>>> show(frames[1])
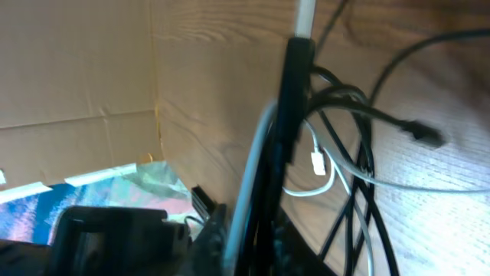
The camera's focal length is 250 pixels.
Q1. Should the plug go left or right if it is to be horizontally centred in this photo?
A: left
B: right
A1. A

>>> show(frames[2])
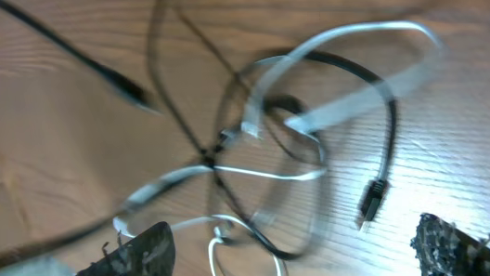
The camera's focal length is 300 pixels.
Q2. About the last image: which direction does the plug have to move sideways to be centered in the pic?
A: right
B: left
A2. B

